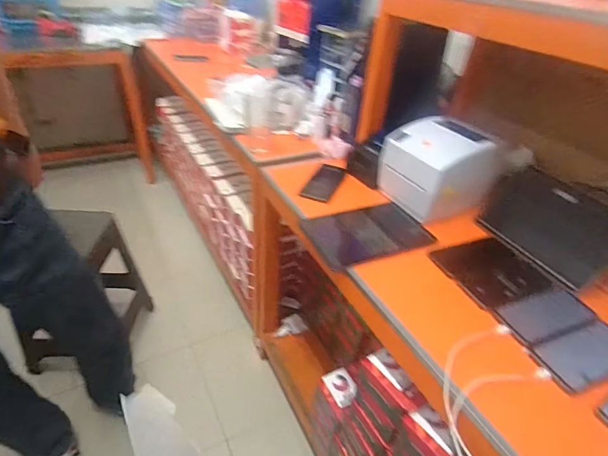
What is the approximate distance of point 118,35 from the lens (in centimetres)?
208.1

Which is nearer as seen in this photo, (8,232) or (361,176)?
(8,232)

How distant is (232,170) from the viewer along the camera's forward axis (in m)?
1.46

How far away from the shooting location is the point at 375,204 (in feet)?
2.78

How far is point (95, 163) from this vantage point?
2.34 metres

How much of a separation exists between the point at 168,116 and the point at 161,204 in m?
0.49

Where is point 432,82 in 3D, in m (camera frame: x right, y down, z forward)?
(0.376, -0.426, 1.106)

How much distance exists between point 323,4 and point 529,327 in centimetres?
123.4

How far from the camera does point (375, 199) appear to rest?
2.817ft

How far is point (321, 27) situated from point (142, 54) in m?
1.12

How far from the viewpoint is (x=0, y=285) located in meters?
0.69

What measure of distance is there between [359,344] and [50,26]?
209.9 centimetres

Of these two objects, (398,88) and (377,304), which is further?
(398,88)

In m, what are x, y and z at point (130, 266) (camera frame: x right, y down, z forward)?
(-0.644, 0.144, 1.404)

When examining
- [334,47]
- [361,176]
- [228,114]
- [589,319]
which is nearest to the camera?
[589,319]

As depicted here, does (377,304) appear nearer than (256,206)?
Yes

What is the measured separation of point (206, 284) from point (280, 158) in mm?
952

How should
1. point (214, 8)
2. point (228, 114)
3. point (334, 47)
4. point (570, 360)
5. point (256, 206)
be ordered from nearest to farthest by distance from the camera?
point (570, 360) < point (256, 206) < point (228, 114) < point (334, 47) < point (214, 8)

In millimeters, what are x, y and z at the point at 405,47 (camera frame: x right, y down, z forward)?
(283, -507, 1063)

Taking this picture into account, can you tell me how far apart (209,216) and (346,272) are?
3.494 feet

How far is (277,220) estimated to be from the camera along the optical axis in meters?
1.06

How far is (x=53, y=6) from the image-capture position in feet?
7.28

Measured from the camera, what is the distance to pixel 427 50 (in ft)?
3.47
